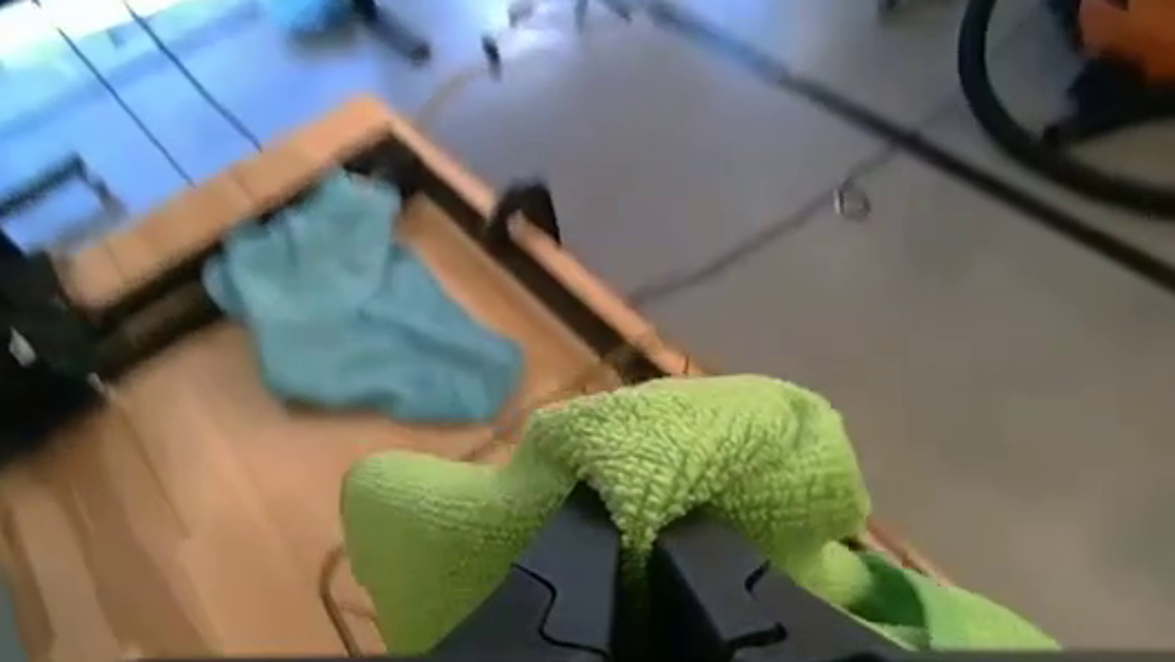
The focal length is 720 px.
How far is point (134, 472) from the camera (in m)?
0.544
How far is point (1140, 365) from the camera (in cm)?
142.0
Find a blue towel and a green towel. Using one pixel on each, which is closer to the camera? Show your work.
Blue towel: at (372, 345), depth ≈ 55.8 cm
Green towel: at (727, 447), depth ≈ 9.4 cm
Compare the depths: 9.4 < 55.8
Closer to the camera: green towel
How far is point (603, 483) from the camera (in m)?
0.089
